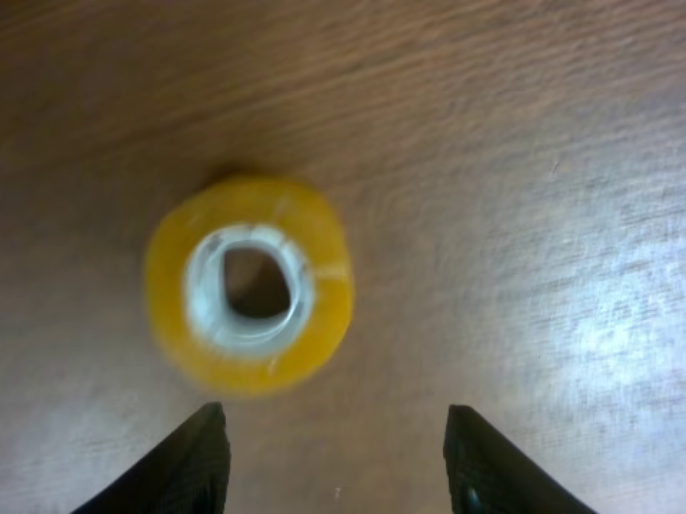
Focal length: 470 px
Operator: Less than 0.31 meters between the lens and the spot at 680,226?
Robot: yes
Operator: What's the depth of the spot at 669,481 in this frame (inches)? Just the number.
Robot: 6.1
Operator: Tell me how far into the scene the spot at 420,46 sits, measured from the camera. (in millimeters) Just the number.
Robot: 114
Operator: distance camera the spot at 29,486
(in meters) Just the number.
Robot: 0.162
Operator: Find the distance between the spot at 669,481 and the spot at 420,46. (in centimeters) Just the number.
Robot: 16.2
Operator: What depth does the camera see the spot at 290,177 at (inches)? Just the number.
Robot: 4.9
